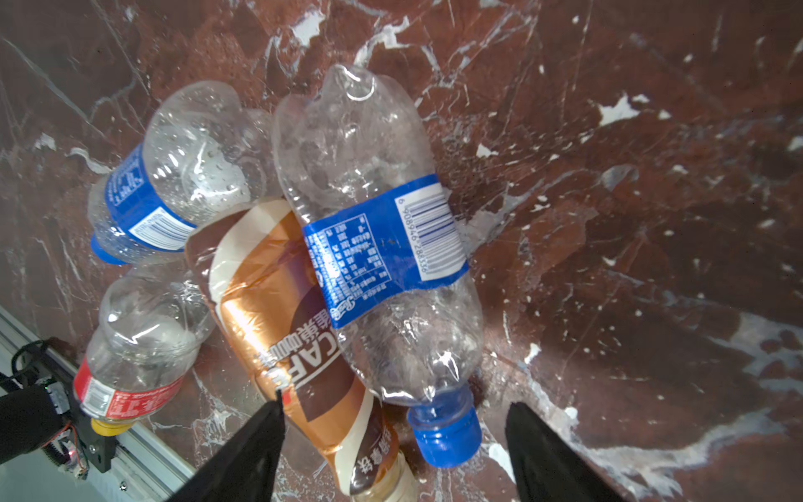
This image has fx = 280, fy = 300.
left or right from the gripper to the red label at (107, 403) ... left
estimated depth of the red label at (107, 403) ... 184 millimeters
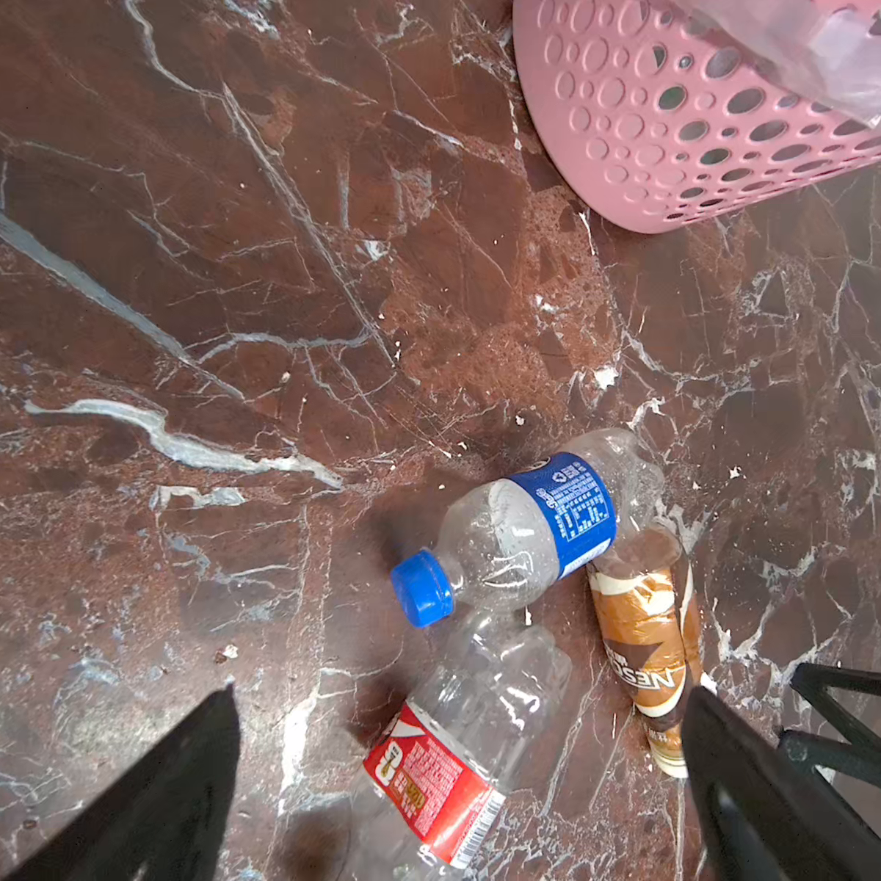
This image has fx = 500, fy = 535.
left or right from the gripper to the orange-brown bottle at (640, 576) ... right
estimated depth of the orange-brown bottle at (640, 576) ... 272 millimeters
